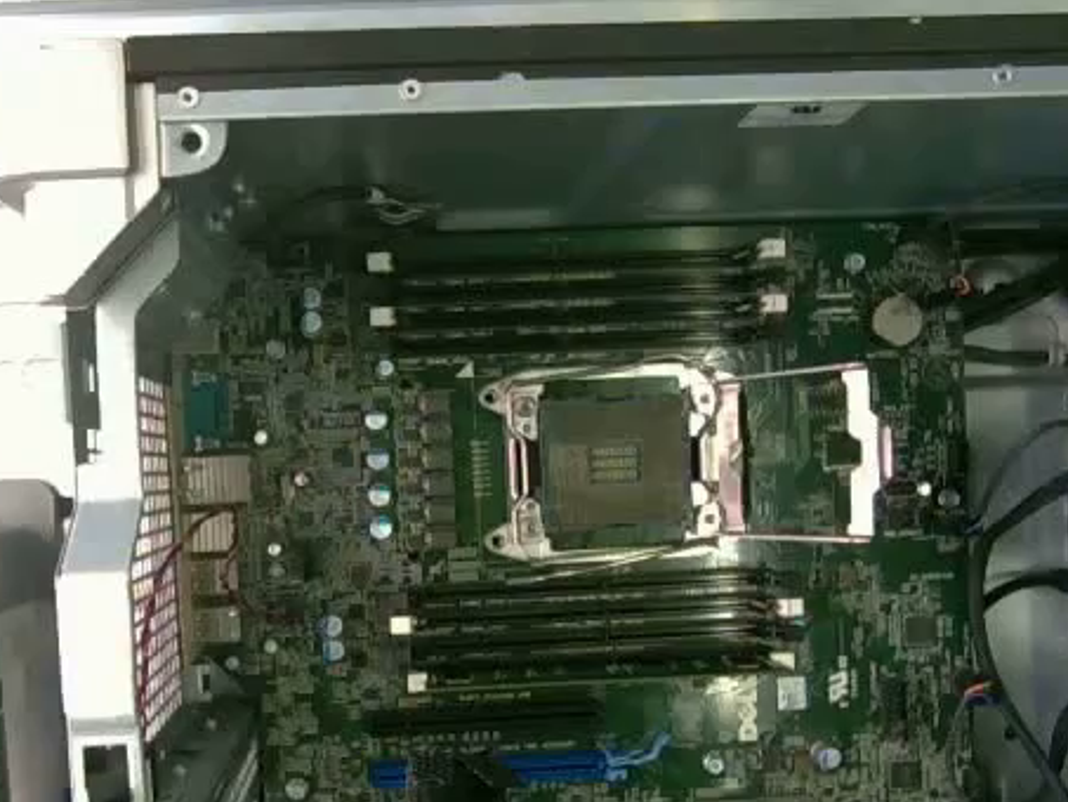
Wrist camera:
(1) Does the square CPU socket at (614, 437) stretch wider than 4 centimetres?
A: No B: Yes
Solution: B: Yes
(2) Estimate the true distance between the motherboard at (588, 510) and the square CPU socket at (614, 437).
A: 5.6 centimetres B: 19.2 centimetres C: 3.0 centimetres D: 10.3 centimetres
Solution: C: 3.0 centimetres
